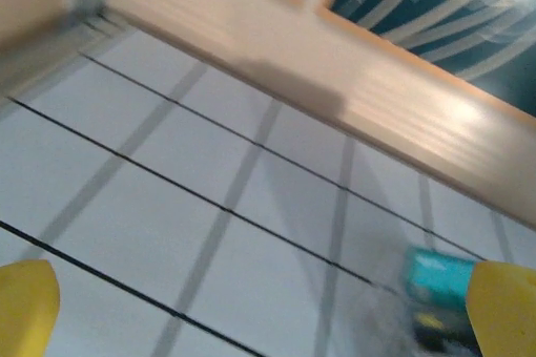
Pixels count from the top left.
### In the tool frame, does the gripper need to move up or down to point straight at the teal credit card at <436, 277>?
down

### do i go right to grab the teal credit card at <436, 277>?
yes

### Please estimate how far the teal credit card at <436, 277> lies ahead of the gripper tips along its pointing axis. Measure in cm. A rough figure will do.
14 cm

